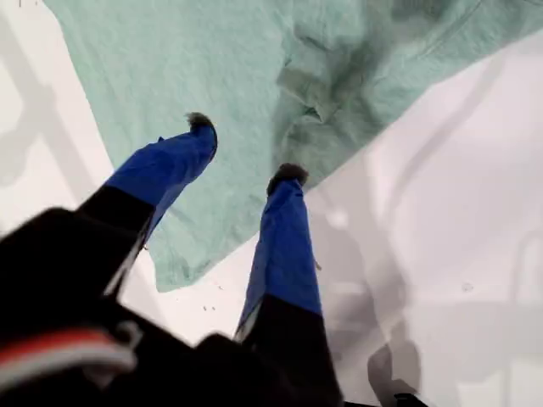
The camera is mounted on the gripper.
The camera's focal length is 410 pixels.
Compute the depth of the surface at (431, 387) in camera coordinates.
31 cm
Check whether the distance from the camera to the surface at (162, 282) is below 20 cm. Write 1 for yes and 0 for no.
0
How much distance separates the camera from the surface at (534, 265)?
26 cm
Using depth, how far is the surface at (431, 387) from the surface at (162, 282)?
24 cm
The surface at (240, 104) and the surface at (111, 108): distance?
12 cm
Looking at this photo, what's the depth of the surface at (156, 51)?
32 cm
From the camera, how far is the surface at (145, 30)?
31 cm
